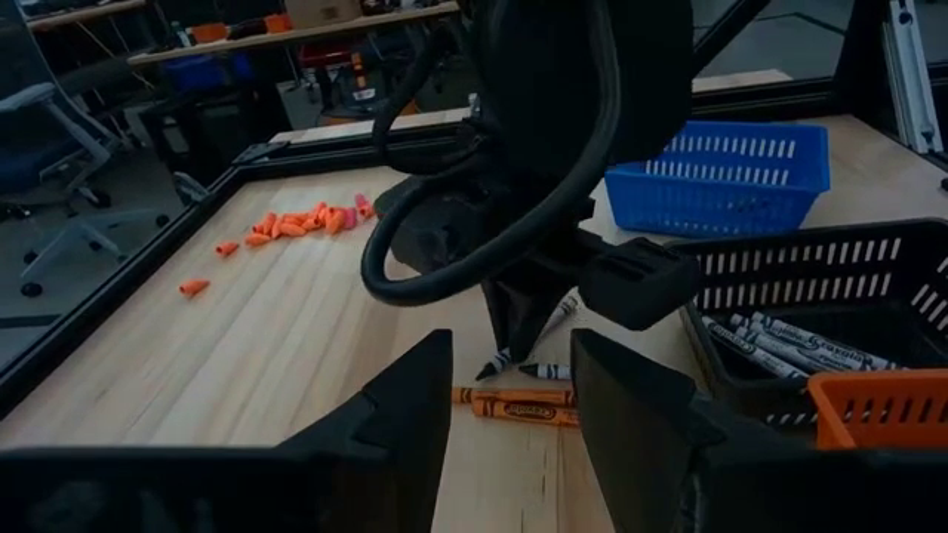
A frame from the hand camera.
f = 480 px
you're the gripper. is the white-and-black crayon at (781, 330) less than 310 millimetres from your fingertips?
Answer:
yes
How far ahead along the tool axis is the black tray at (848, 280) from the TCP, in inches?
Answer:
6.8
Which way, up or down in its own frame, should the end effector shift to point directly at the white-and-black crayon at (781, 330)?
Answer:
down
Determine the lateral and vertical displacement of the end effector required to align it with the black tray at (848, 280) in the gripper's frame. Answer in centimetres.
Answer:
21.3 to the right, 4.8 down
